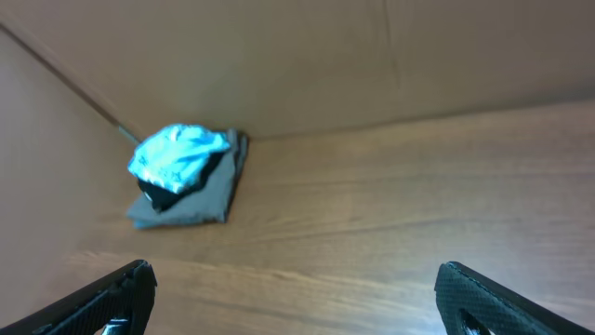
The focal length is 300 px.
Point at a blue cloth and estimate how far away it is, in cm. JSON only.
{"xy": [170, 157], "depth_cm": 72.7}
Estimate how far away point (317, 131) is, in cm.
79.6
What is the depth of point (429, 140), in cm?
63.9
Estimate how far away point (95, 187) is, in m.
0.961
